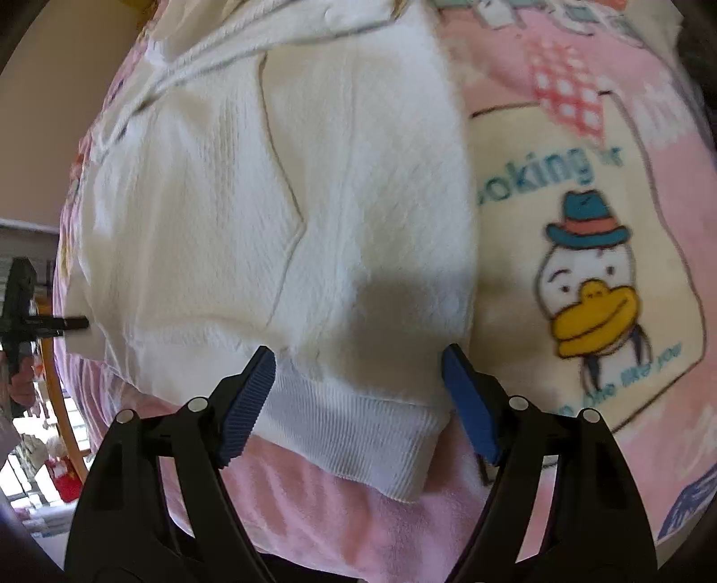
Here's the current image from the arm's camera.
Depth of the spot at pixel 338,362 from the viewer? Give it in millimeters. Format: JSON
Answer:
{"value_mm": 126}
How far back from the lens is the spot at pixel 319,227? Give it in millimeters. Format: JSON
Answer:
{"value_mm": 132}
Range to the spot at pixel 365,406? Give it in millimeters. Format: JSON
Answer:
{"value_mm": 125}
